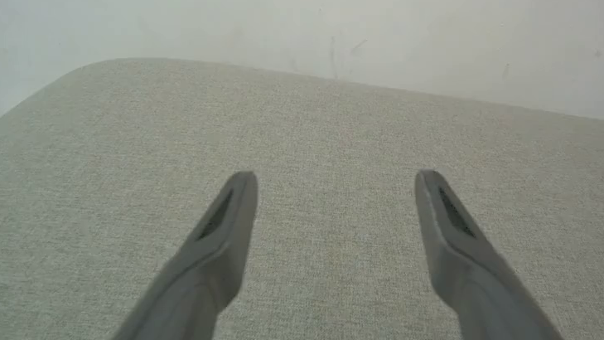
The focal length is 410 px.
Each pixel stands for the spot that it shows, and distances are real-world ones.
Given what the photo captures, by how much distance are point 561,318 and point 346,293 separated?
0.12 metres

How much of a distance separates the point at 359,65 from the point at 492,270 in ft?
1.86

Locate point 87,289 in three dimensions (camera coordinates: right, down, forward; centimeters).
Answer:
(-10.8, 6.0, 22.6)

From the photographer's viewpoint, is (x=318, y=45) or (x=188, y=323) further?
(x=318, y=45)

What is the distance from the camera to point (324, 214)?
0.27m

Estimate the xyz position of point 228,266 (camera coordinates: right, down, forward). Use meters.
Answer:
(-0.015, 0.019, 0.087)

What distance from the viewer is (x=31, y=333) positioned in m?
0.21

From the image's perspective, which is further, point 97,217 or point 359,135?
point 359,135

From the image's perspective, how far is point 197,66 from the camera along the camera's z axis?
472 millimetres

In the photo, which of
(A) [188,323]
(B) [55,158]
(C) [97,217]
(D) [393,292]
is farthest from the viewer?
(B) [55,158]

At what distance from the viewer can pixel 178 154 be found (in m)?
0.32

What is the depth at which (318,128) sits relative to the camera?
35.0cm

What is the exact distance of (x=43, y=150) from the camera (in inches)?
12.69

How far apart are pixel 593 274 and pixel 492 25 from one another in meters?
0.42

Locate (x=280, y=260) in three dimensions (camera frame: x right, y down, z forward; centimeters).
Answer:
(-1.2, 5.1, 23.8)

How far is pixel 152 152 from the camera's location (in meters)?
0.32

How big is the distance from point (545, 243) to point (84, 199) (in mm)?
295

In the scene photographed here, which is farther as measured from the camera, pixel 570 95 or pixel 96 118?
pixel 570 95

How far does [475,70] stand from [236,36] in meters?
0.37

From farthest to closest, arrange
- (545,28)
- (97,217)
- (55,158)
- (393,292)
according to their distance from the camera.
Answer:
1. (545,28)
2. (55,158)
3. (97,217)
4. (393,292)

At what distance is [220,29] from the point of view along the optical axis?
607 mm

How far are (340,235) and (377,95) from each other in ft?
0.70

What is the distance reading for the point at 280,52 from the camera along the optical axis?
61.7 cm
